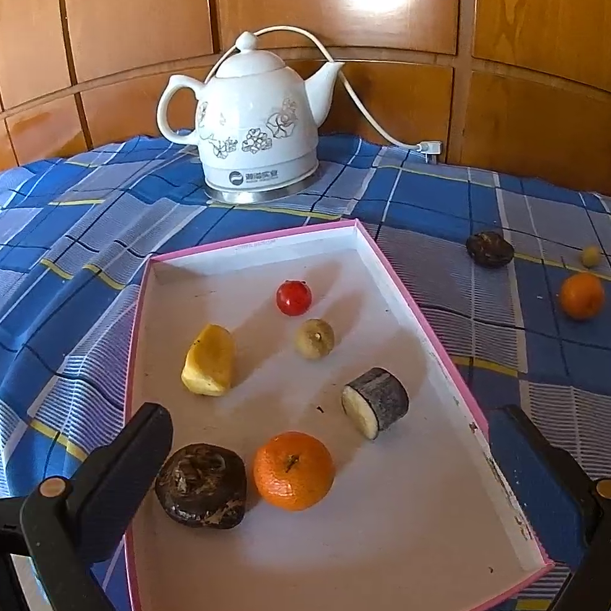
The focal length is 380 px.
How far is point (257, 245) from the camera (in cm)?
31.6
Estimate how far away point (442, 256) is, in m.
0.338
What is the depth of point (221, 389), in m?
0.208
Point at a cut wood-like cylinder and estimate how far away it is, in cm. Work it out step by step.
Position in the image: (375, 399)
Edge pixels: (357, 378), (393, 423)
Size in the image = sqrt((393 - 357)^2 + (423 - 378)^2) = 58 px
Real size ≈ 3.1 cm
Depth = focal length * real size / size in the image = 380 * 3.1 / 58 = 20.3 cm
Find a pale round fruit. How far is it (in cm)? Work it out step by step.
Position in the image: (313, 338)
Edge pixels: (315, 318), (315, 358)
Size in the image = 358 - 318 = 40 px
Real size ≈ 2.5 cm
Depth = focal length * real size / size in the image = 380 * 2.5 / 40 = 23.8 cm
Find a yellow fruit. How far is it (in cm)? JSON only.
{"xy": [207, 375], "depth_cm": 20.4}
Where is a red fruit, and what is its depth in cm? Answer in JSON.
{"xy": [293, 296], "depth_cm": 26.8}
